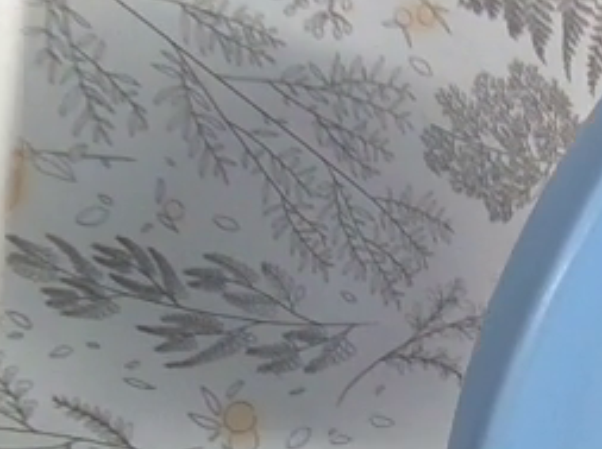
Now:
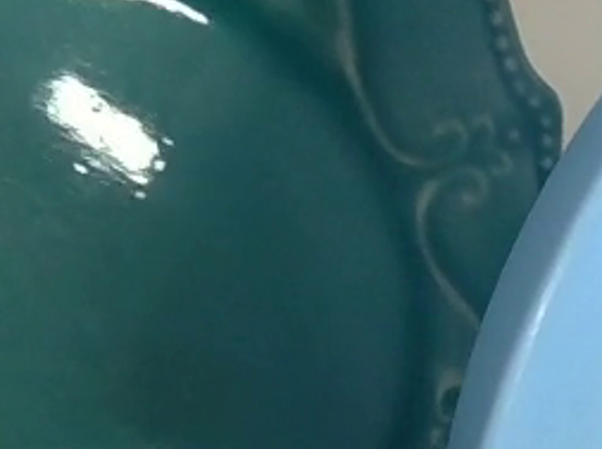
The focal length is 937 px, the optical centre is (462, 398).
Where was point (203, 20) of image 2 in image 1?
out of view
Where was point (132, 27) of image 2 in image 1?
out of view
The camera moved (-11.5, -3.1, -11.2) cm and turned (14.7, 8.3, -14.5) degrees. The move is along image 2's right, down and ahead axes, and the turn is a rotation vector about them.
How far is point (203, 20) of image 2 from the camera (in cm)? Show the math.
Same point in image 1: out of view, so can't triangulate
Estimated depth ~ 15.4 cm
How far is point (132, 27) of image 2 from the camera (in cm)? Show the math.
Same point in image 1: out of view, so can't triangulate
Estimated depth ~ 15.0 cm
